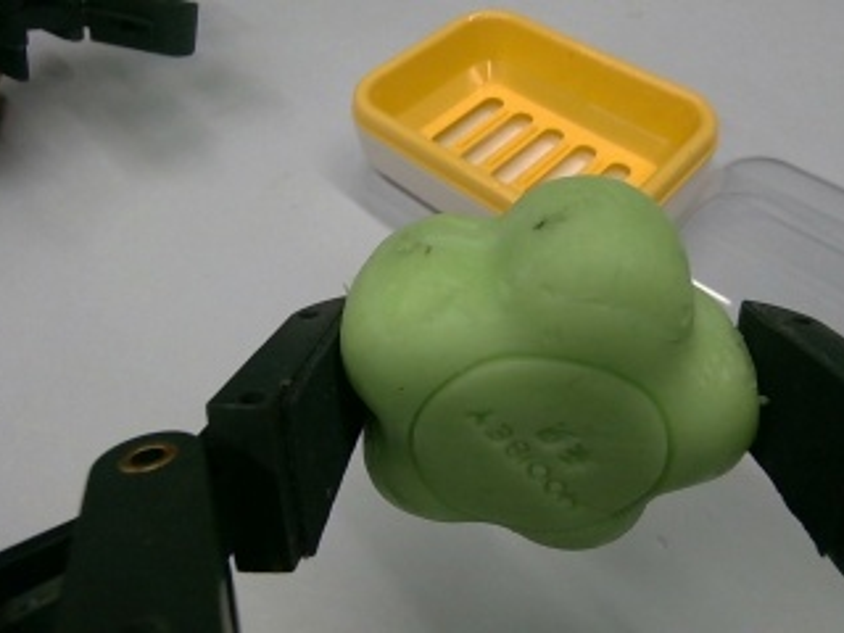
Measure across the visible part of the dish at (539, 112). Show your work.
Actual size ≈ 13.8 cm
Opposite edges: (351, 108), (715, 117)
Size in pixels = √((715 - 351)² + (117 - 108)²) = 364 px
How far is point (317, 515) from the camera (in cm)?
7.4
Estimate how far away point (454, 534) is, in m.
0.17
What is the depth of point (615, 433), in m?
0.08
